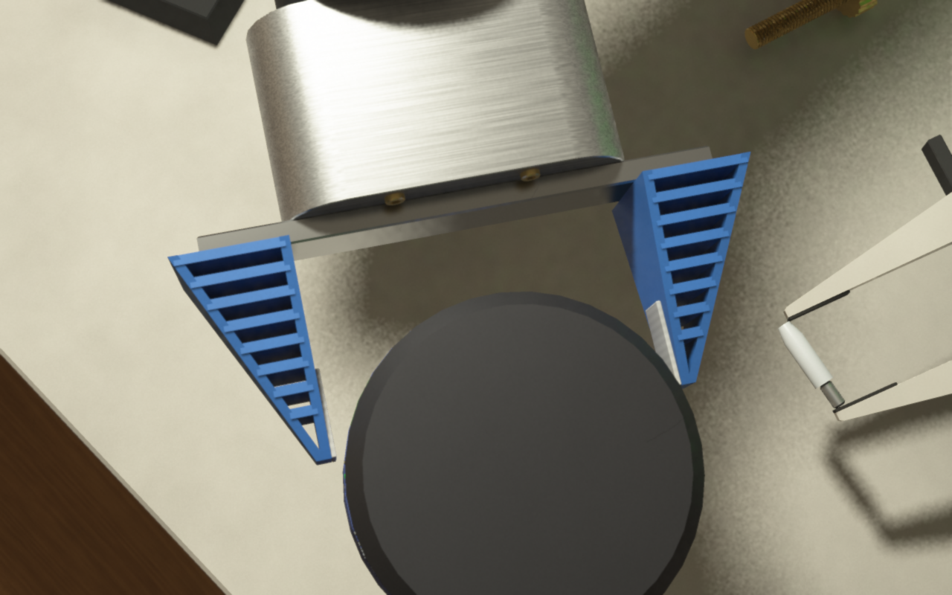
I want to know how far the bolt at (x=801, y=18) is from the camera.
64.8cm
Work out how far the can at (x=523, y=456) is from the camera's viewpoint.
29.2cm
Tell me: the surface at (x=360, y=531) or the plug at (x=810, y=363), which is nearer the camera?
The surface at (x=360, y=531)
